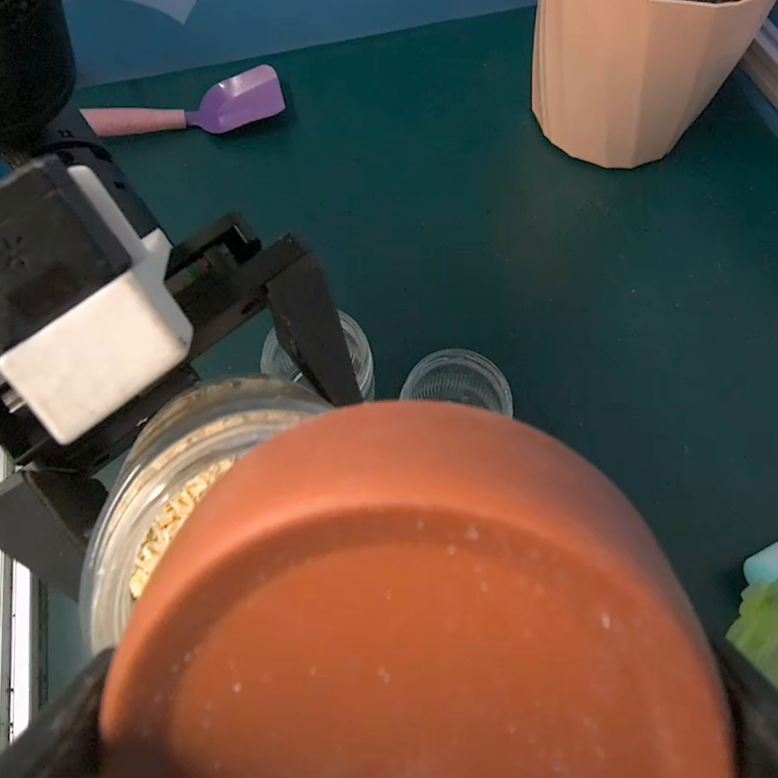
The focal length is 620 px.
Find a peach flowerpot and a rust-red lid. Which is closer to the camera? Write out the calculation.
Peach flowerpot: pixel (634, 58), depth ~ 49.4 cm
Rust-red lid: pixel (412, 710), depth ~ 7.3 cm
Depths: 7.3 < 49.4
Closer to the camera: rust-red lid
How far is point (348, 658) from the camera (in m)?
0.072
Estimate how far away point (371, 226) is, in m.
0.588
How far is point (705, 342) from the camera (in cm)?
52.8
